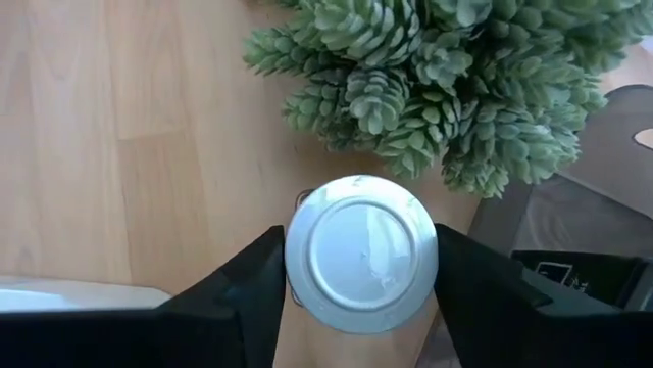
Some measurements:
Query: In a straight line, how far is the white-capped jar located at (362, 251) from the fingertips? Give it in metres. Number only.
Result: 0.017
